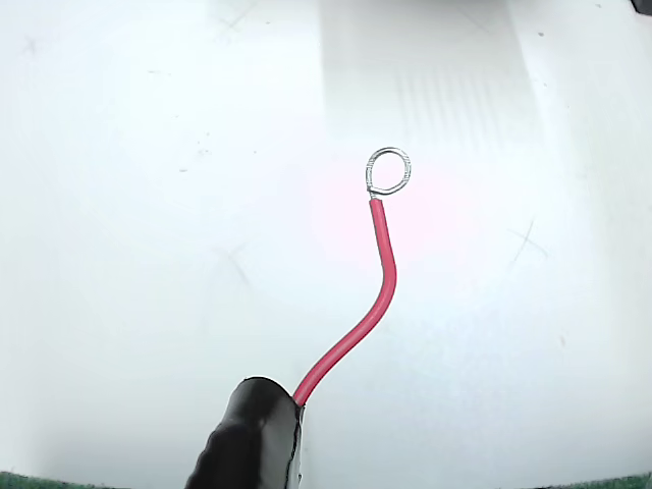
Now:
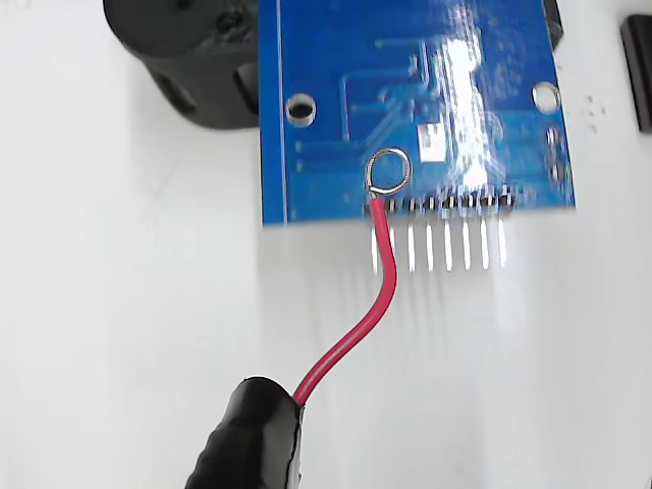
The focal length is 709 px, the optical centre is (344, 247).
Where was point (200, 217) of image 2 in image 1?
[273, 39]
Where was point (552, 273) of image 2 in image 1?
[583, 93]
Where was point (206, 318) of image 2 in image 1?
[273, 108]
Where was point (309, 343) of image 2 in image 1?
[372, 128]
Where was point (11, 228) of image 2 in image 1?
[86, 52]
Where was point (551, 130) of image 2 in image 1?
out of view
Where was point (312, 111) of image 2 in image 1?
out of view
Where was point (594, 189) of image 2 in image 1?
[607, 43]
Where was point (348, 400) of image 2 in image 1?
[411, 175]
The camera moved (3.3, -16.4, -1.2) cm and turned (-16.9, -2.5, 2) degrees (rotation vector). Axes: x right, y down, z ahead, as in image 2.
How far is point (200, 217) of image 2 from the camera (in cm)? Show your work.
Same point in image 1: (273, 39)
Lens distortion: too large to triangulate
Depth by eye ≈ 27.4 cm
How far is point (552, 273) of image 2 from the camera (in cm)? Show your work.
Same point in image 1: (583, 93)
Lens distortion: too large to triangulate
Depth by eye ≈ 26.4 cm
